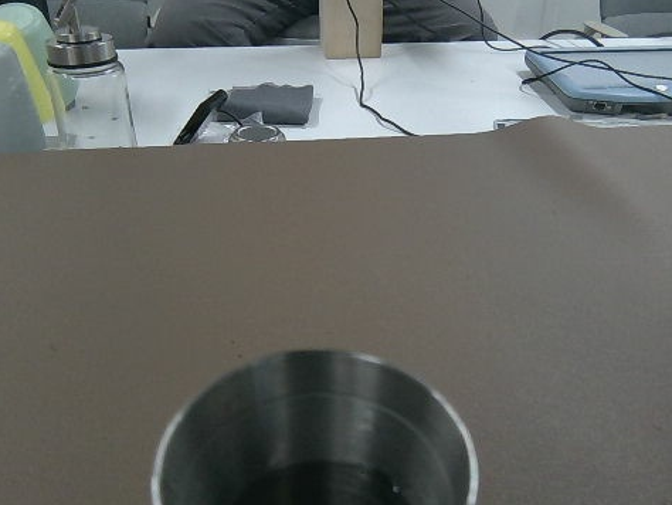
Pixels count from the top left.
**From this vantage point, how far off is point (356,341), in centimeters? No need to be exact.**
30 cm

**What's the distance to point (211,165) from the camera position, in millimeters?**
458 mm

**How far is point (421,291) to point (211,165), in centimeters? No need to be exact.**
20 cm

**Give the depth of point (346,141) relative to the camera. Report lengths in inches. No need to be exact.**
20 in

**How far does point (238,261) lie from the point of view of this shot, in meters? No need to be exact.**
0.35 m

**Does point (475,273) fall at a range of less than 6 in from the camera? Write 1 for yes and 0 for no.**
0

